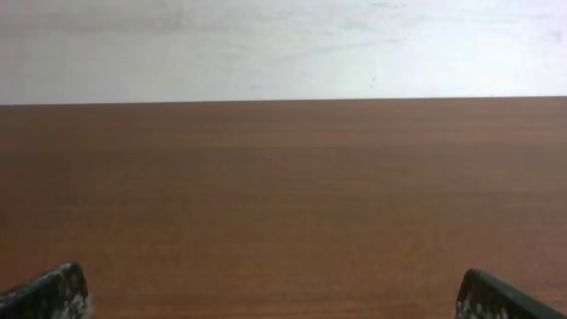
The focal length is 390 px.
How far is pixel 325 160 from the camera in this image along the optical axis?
1.530 ft

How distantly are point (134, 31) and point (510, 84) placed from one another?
1.944 ft

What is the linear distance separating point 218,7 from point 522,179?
1.478ft

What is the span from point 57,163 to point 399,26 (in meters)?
0.502

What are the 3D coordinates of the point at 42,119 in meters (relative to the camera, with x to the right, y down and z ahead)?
(-0.371, -0.062, 0.583)

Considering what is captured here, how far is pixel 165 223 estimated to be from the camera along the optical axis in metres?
0.374

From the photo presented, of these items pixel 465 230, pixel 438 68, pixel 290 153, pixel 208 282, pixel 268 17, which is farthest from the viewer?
pixel 438 68

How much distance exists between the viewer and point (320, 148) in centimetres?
48.9

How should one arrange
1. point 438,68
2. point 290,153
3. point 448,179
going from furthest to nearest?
point 438,68 > point 290,153 > point 448,179

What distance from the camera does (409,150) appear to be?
19.09 inches

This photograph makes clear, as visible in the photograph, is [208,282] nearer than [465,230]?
Yes

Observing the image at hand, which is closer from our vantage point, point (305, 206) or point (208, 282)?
point (208, 282)

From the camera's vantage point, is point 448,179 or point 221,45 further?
point 221,45

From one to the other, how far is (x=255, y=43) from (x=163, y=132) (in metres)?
0.192

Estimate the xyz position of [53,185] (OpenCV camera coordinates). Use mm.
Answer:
(-259, 29, 430)

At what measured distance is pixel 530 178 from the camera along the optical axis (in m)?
0.427

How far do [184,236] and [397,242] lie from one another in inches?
7.65

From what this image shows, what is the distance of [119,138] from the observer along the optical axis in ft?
1.722

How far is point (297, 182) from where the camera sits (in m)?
0.428

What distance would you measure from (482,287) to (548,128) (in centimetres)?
54.4

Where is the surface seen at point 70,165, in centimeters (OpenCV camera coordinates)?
(-26.1, 0.7, 46.7)

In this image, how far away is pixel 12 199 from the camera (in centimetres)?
41.0

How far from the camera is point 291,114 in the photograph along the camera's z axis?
1.895 ft
